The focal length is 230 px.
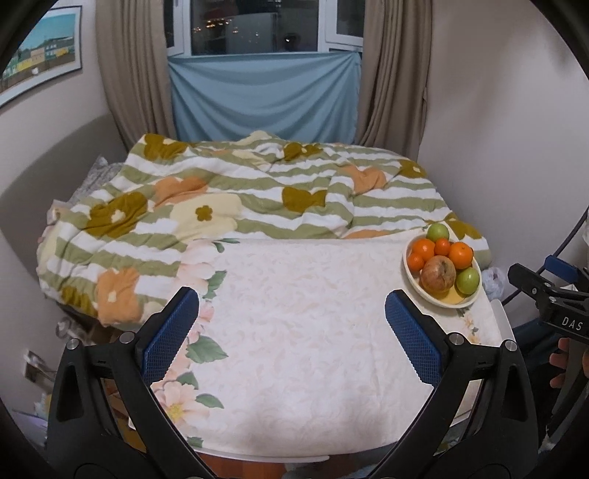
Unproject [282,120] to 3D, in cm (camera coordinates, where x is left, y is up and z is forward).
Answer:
(7.6, 73.3, 147.1)

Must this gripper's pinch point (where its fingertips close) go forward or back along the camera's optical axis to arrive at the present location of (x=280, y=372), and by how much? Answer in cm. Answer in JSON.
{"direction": "forward", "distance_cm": 15.2}

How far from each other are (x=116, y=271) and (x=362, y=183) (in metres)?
1.056

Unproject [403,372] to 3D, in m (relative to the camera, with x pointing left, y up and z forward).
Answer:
(-0.173, -0.230, 0.269)

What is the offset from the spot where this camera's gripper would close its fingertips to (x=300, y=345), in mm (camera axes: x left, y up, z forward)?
(-12, -151, 185)

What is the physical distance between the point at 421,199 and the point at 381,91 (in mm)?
756

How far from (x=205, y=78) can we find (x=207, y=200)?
1014mm

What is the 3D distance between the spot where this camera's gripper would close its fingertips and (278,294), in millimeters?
272

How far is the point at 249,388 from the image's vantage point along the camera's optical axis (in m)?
0.260

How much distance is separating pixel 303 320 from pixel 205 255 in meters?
0.240

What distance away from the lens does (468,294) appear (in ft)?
1.110

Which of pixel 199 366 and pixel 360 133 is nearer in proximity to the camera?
pixel 199 366

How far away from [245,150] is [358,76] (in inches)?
36.74

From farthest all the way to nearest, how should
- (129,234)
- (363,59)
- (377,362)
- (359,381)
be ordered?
(363,59) → (129,234) → (377,362) → (359,381)

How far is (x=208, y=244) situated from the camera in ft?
1.547

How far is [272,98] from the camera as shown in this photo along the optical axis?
1.365 metres

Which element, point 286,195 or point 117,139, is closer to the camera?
point 286,195

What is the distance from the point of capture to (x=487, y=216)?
2.500 feet

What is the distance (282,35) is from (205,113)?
76.4 centimetres

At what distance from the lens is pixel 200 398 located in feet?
0.781

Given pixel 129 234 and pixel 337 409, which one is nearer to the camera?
pixel 337 409

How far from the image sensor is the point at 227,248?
1.519 ft

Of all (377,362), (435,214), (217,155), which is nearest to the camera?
(377,362)

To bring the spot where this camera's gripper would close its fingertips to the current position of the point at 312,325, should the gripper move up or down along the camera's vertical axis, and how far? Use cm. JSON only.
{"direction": "down", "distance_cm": 12.8}

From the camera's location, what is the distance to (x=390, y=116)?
131.7 cm

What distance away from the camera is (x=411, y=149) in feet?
4.436

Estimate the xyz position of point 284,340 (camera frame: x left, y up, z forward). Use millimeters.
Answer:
(13, -179, 323)
